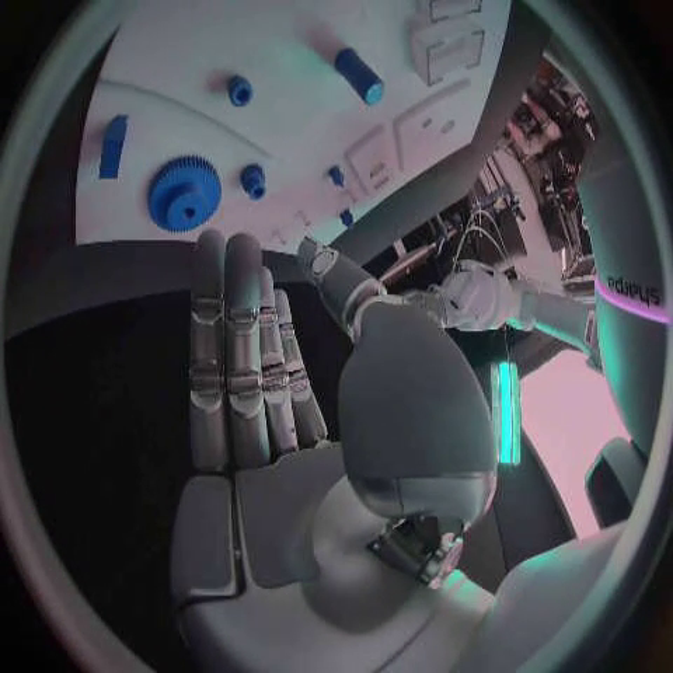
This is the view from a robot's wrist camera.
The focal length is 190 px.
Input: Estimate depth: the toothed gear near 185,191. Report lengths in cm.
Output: 9.8
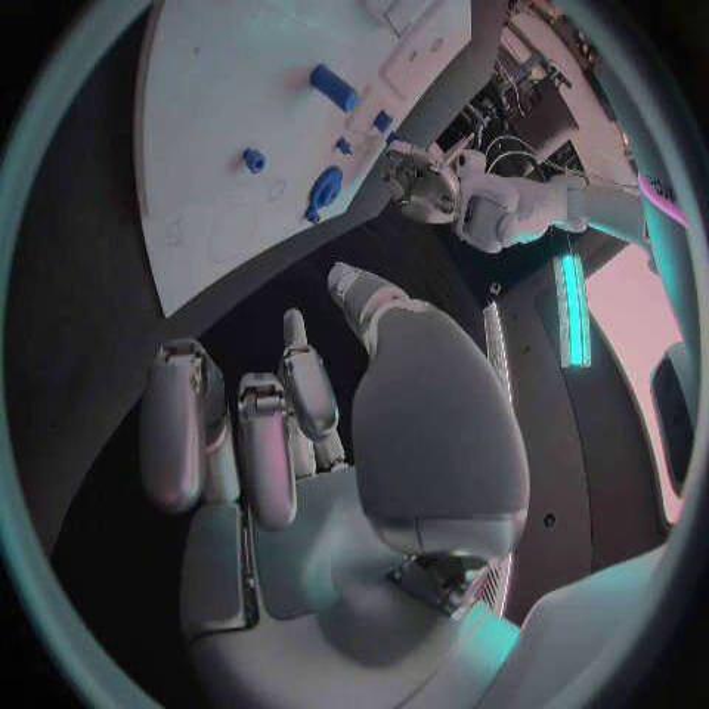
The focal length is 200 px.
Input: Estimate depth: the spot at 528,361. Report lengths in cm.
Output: 162.0
